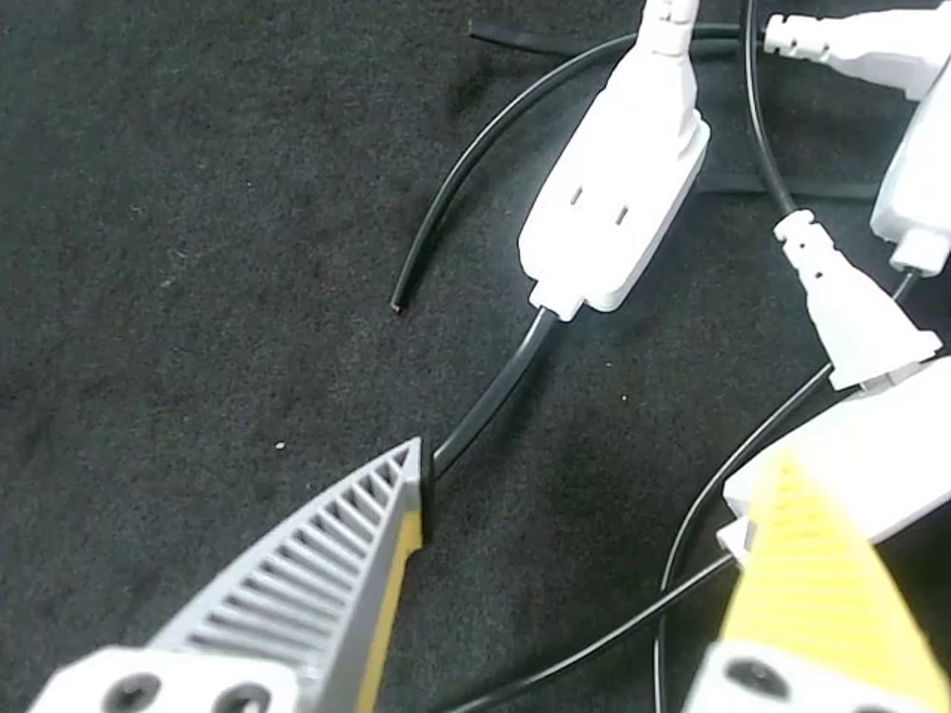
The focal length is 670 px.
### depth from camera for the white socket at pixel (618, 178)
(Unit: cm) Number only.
16.0

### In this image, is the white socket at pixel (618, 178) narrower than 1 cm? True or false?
false

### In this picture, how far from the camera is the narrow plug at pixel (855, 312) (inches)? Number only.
5.6

